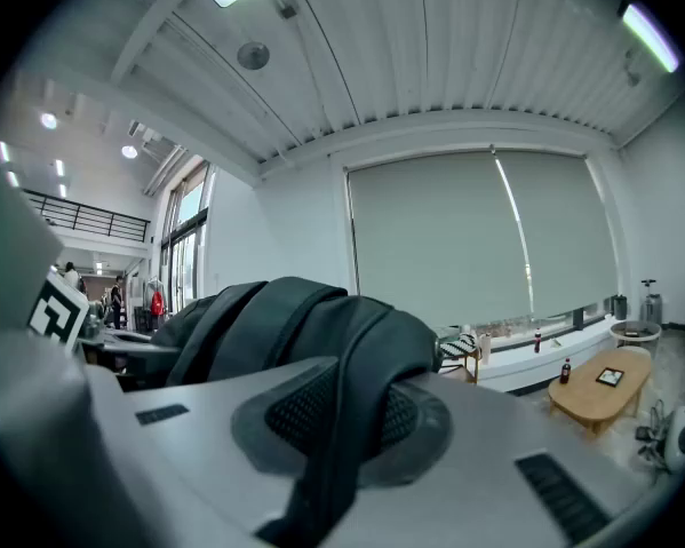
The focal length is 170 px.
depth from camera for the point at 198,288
2.83m, roughly.

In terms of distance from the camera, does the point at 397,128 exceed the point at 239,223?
no

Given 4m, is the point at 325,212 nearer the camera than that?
yes

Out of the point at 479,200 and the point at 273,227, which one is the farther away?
I'd go with the point at 273,227.

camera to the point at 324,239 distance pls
That's 1.68m.

